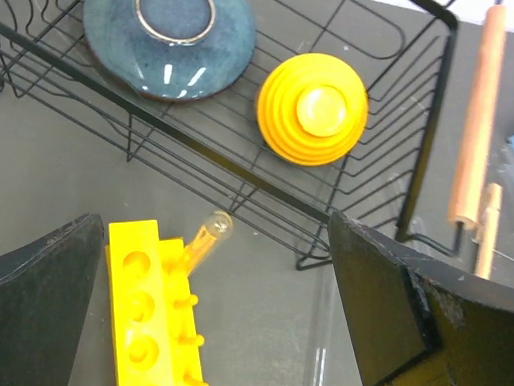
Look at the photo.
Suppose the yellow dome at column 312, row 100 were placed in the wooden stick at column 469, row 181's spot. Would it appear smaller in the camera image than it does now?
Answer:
No.
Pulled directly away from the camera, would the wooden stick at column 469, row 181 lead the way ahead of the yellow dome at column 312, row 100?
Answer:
No.
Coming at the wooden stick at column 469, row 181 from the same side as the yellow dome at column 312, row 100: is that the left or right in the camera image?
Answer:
Left.
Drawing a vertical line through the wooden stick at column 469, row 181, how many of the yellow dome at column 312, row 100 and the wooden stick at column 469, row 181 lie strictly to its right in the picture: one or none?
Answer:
None.
